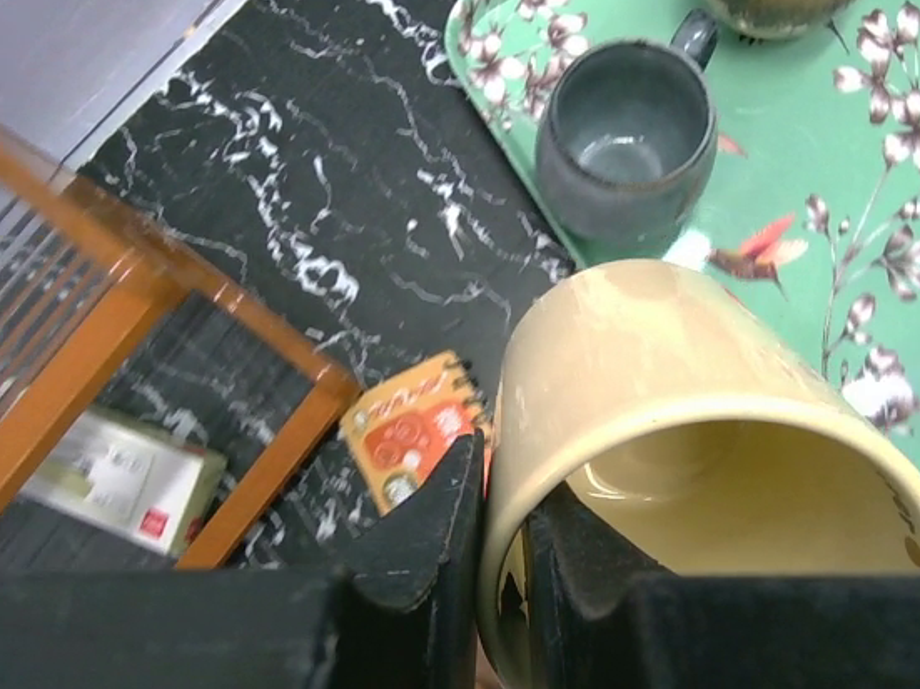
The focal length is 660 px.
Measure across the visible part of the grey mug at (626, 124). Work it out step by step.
Actual size ≈ 10.0 cm
Endpoints: (626, 40), (626, 242)
Apparent size = 242 - 40 = 202 px
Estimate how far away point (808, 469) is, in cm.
15.1
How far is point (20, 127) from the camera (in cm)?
41.5
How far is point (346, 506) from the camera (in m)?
0.39
